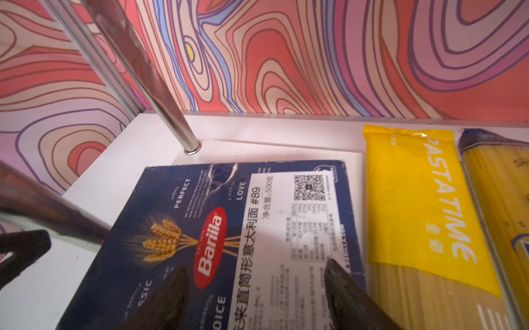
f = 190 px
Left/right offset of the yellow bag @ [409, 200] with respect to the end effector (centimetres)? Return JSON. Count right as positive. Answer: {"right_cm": 13.8}
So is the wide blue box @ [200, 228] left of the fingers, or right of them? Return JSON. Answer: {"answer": "left"}
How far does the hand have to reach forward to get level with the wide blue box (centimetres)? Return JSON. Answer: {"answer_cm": 5.3}
